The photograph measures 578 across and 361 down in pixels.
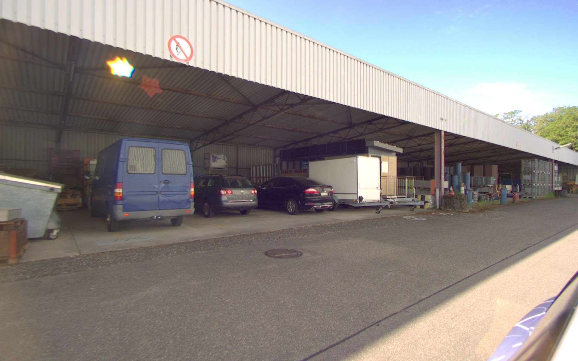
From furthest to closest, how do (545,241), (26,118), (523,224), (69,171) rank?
1. (69,171)
2. (26,118)
3. (523,224)
4. (545,241)

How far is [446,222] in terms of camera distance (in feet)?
33.3

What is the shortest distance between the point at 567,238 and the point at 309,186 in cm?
739

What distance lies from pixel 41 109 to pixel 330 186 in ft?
45.4

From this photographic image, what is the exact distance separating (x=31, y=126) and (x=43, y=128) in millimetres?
527

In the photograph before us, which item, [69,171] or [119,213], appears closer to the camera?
[119,213]

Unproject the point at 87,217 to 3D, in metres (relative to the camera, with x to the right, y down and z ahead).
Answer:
(-6.73, 1.34, 10.16)

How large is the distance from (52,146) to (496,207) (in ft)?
80.6

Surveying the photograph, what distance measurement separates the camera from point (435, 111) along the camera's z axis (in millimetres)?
14392

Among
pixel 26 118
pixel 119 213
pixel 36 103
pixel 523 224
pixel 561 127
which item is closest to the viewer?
pixel 119 213

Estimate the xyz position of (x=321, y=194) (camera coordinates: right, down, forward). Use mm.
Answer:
(1384, 645, 11527)

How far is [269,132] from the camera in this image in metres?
21.1

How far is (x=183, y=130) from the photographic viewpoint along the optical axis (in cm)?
1925

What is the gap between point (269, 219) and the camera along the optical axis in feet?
33.5

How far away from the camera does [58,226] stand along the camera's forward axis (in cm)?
760

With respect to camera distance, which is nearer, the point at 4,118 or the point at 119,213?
the point at 119,213

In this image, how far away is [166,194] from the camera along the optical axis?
7526 millimetres

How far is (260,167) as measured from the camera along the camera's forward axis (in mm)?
22972

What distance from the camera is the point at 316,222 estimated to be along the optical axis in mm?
9501

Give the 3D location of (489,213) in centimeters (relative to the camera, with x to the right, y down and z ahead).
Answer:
(890, 153, 1303)

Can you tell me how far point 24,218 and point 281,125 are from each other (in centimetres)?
1503

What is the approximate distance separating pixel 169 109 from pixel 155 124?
2819 mm
